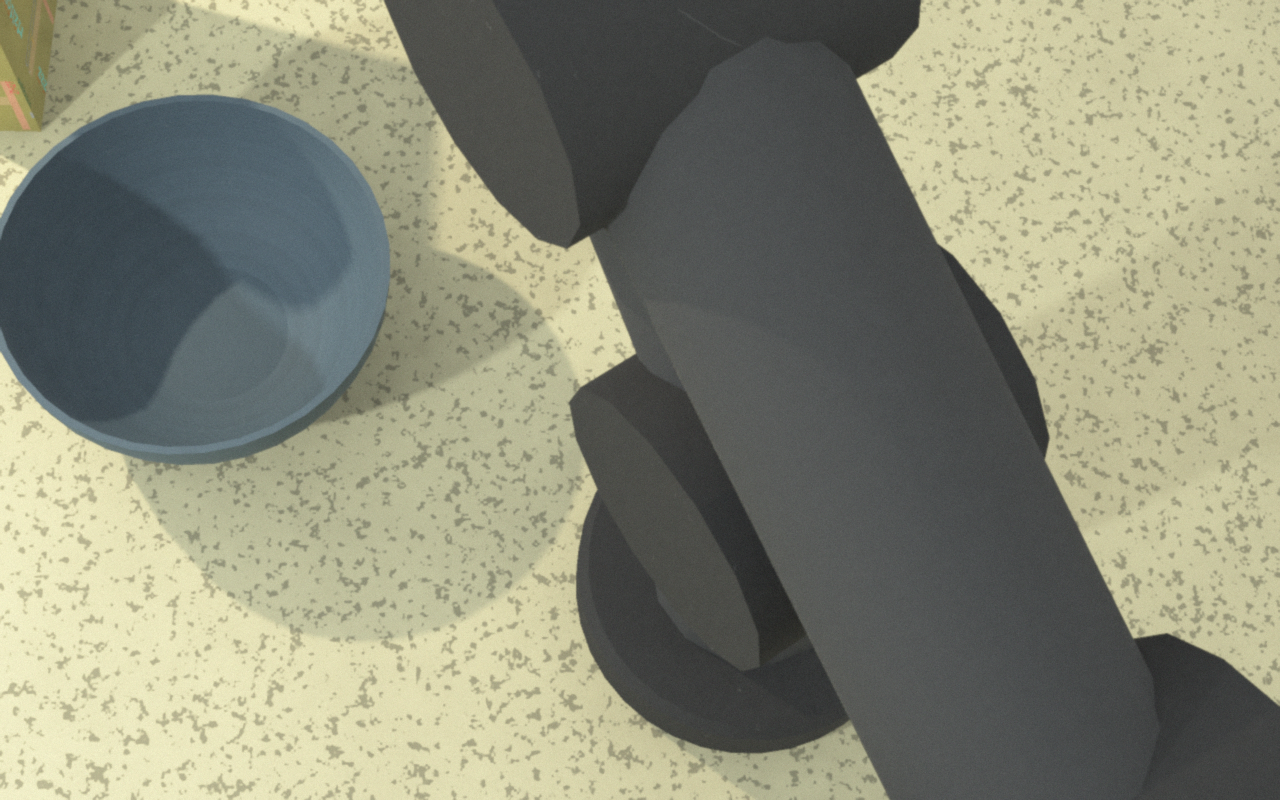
Input: Estimate the distance from the camera to point column 794, row 656. Give it in millimetres. Reply in plain English.
Output: Point column 794, row 656 appears at a camera distance of 720 mm.
Input: What's the range from the camera to the bowl seen at column 191, row 278, in millimetres? Reply in plain English.
Output: The camera sees the bowl seen at column 191, row 278 at a depth of 796 mm.
Input: What's the distance from my viewpoint to point column 755, row 104, in millimetres? Reply in plain English.
Output: The photo places point column 755, row 104 at a depth of 478 mm.
Input: Depth reading at point column 590, row 554, in millimetres? Reply in plain English.
Output: Along the camera's viewing axis, point column 590, row 554 is 730 mm out.
Input: Quick check: how far is the bowl seen at column 191, row 278 from point column 285, row 229, in millimetres? Reply in plain English.
Output: The straight-line distance between the bowl seen at column 191, row 278 and point column 285, row 229 is 46 mm.
